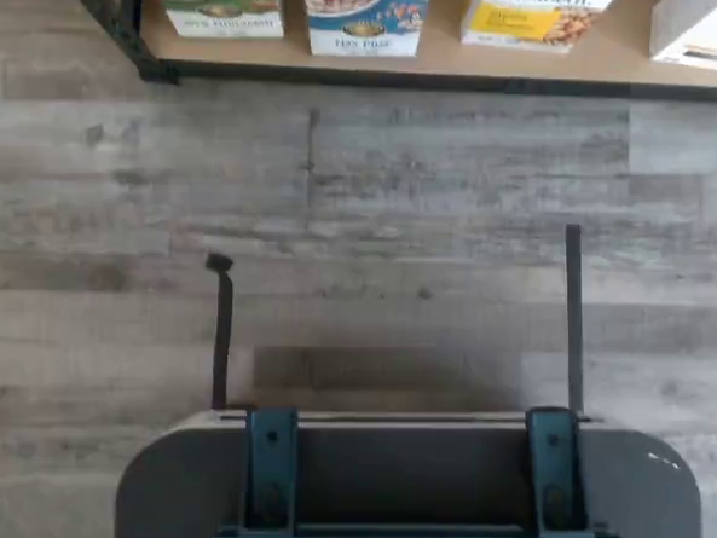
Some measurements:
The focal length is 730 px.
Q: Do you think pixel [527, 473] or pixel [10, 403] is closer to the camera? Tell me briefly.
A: Closer: pixel [527, 473]
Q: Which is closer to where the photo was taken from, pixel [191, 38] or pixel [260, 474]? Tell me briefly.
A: Looks like pixel [260, 474].
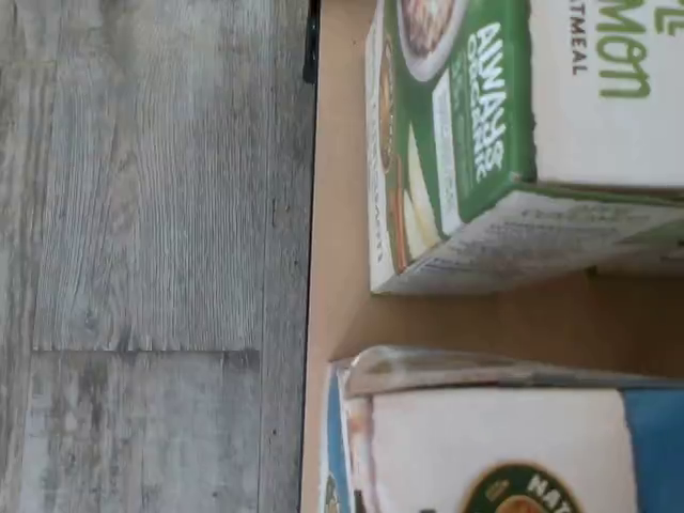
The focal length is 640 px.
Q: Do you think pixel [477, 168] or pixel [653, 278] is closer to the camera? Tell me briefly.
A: Closer: pixel [477, 168]
